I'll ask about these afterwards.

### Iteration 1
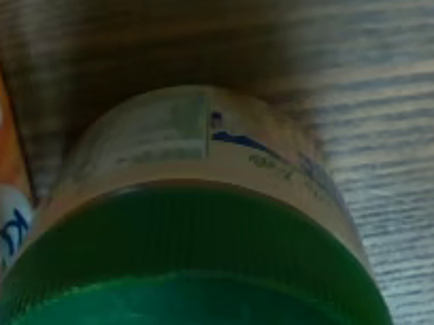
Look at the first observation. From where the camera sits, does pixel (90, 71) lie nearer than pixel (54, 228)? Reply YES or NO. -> NO

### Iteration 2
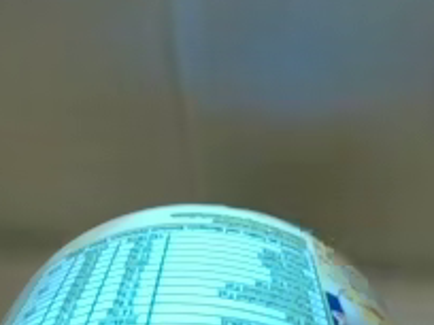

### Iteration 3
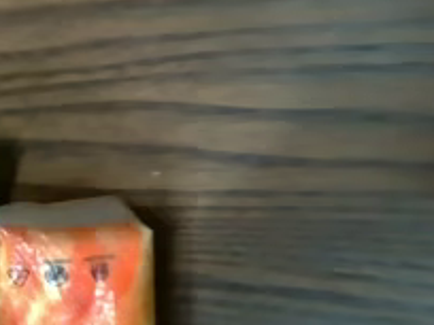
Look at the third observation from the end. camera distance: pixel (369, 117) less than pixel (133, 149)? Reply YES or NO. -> NO
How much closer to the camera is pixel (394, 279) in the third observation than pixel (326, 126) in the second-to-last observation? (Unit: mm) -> 194 mm

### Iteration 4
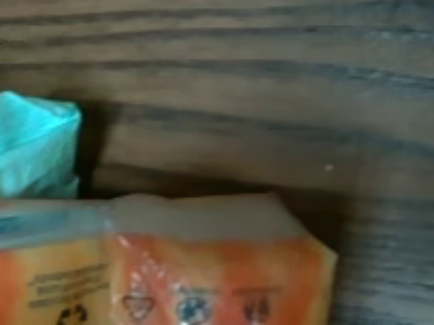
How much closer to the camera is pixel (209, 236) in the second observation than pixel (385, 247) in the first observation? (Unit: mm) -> 76 mm
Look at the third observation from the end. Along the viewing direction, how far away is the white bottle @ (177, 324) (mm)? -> 76 mm
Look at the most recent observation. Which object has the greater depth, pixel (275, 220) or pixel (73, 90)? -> pixel (73, 90)
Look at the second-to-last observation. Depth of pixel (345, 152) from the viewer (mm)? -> 136 mm
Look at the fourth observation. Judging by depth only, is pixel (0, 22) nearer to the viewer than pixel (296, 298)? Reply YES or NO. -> NO
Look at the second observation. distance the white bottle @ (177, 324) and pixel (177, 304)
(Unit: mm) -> 4 mm
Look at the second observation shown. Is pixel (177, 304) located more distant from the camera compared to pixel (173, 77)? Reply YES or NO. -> NO
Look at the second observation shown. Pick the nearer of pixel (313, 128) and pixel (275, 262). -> pixel (275, 262)
